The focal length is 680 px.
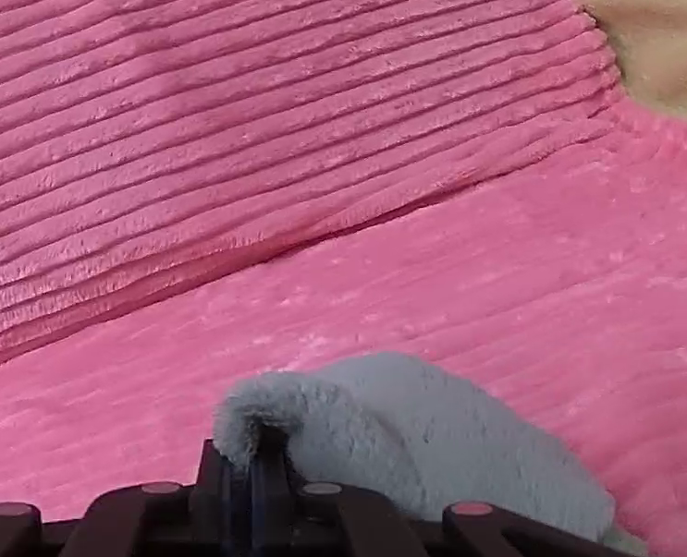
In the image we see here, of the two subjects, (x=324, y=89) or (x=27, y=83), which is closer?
(x=27, y=83)

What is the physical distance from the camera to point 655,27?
48.7cm

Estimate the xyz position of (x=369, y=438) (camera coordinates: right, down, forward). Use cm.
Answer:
(0.5, 3.1, 13.0)

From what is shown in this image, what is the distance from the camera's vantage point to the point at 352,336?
0.381 m

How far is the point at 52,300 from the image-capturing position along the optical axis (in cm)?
48.3

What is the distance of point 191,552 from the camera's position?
91 mm

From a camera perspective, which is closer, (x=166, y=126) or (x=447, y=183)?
(x=166, y=126)

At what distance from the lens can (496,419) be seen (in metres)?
0.149

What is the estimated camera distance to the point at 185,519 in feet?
0.322

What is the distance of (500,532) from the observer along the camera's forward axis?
0.084 meters

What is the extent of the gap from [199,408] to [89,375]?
11.5 centimetres

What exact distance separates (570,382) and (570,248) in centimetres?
13.2

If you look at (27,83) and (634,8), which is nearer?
(27,83)

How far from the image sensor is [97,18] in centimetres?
46.3

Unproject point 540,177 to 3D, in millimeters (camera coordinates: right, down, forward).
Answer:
(152, -77, 514)

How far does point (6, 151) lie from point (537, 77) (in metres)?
0.428

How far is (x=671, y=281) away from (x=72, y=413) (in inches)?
13.98

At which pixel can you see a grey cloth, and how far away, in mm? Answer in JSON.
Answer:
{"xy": [413, 439], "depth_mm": 139}

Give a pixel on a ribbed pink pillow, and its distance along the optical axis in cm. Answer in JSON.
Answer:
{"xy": [99, 69], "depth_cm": 46.7}
